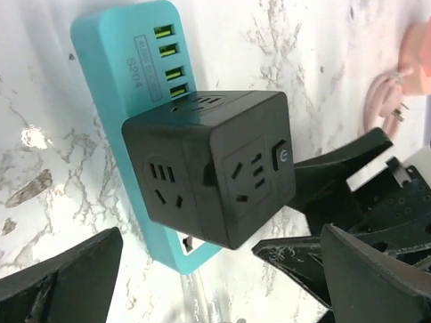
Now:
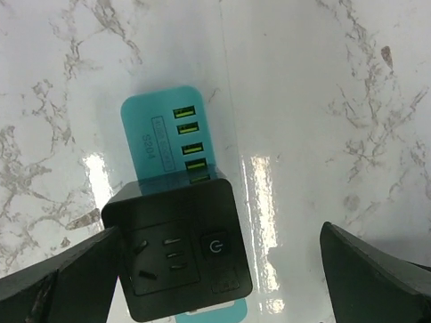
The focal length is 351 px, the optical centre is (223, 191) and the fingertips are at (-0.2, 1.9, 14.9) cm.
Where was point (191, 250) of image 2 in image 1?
[266, 164]
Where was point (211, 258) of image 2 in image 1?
[282, 167]
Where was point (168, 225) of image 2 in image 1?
[255, 142]
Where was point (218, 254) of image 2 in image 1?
[285, 163]
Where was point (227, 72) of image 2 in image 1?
out of view
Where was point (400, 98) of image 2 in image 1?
[288, 28]
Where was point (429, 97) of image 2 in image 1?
[303, 28]
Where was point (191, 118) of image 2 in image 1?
[170, 39]
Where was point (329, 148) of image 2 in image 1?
[250, 74]
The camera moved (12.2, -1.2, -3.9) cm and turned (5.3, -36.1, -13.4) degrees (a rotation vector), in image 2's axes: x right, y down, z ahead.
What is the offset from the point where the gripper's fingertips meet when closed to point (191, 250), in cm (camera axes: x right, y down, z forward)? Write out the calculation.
In image 1: (266, 164)
Lens distortion: small
With the camera's turn undone = (266, 164) rotated by (-5.3, 36.1, 13.4) degrees = (552, 241)
Disparity in x = 552 − 191 = 361 px
Pixels from centre = 552 − 223 = 329 px
Depth = (focal length × move right − pixels from centre × move ahead) / disparity = (351 × 12.2 − 329 × (-3.9)) / 361 = (4282.2 − (-1283.1)) / 361 = 5565.3 / 361 = 15.4 cm
Right of the camera = (x − centre x) × depth / focal length = (191 − 223) × 15.4 / 351 = -1.4 cm
Down from the camera = (y − centre y) × depth / focal length = (250 − 191) × 15.4 / 351 = 2.6 cm
From the fingertips = (right, down, depth) − fingertips = (-1.4, 2.6, 15.4) − (-0.2, 1.9, 14.9) = (-1.2, 0.7, 0.5) cm
Between the fingers? yes
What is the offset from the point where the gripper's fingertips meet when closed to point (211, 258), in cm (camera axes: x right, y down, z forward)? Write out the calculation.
In image 1: (282, 167)
Lens distortion: small
With the camera's turn undone = (282, 167) rotated by (-5.3, 36.1, 13.4) degrees = (581, 252)
Disparity in x = 581 − 211 = 370 px
Pixels from centre = 581 − 223 = 358 px
Depth = (focal length × move right − pixels from centre × move ahead) / disparity = (351 × 12.2 − 358 × (-3.9)) / 370 = (4282.2 − (-1396.2)) / 370 = 5678.4 / 370 = 15.3 cm
Right of the camera = (x − centre x) × depth / focal length = (211 − 223) × 15.3 / 351 = -0.5 cm
Down from the camera = (y − centre y) × depth / focal length = (258 − 191) × 15.3 / 351 = 2.9 cm
From the fingertips = (right, down, depth) − fingertips = (-0.5, 2.9, 15.3) − (-0.2, 1.9, 14.9) = (-0.3, 1.0, 0.4) cm
Between the fingers? maybe
